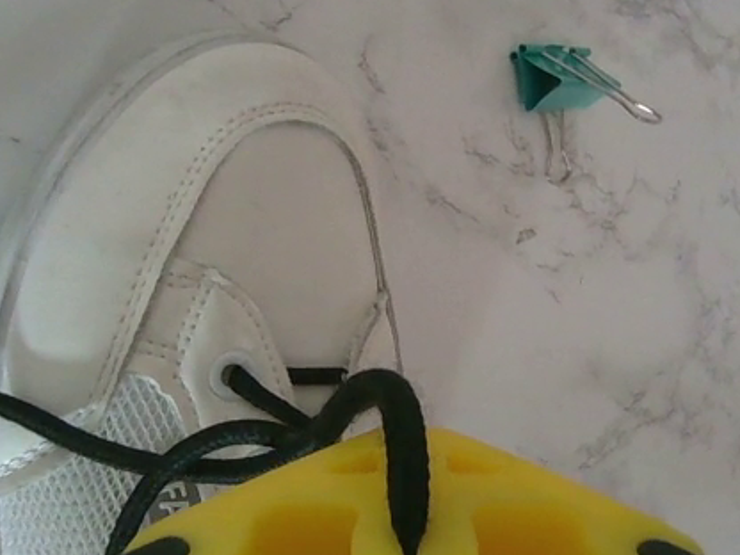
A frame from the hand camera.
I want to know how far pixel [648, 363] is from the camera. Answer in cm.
Roughly 36.8 centimeters.
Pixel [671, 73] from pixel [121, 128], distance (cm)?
Estimated: 34.1 centimeters.
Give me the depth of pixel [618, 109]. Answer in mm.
Somewhere near 340 millimeters.
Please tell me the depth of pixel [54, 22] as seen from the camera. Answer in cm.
It's roughly 16.1 centimeters from the lens.
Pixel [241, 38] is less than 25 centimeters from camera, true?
yes
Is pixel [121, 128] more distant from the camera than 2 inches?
yes
